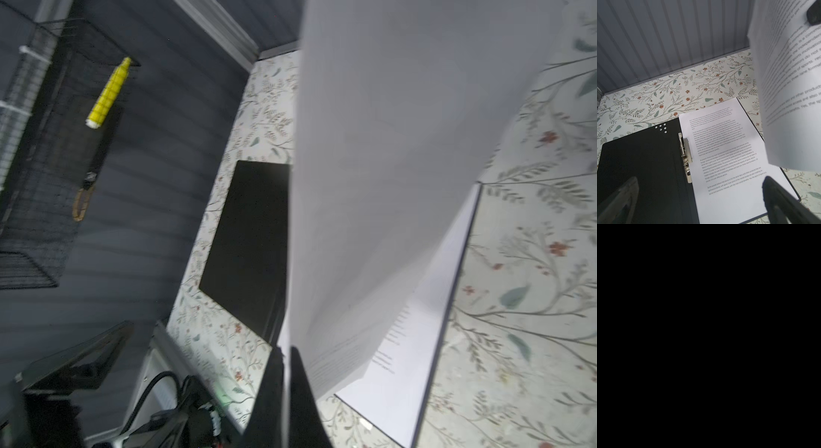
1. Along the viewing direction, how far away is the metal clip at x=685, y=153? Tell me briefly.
Looks like 35.5 cm.
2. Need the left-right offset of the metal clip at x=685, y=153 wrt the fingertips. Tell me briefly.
3.7 cm left.
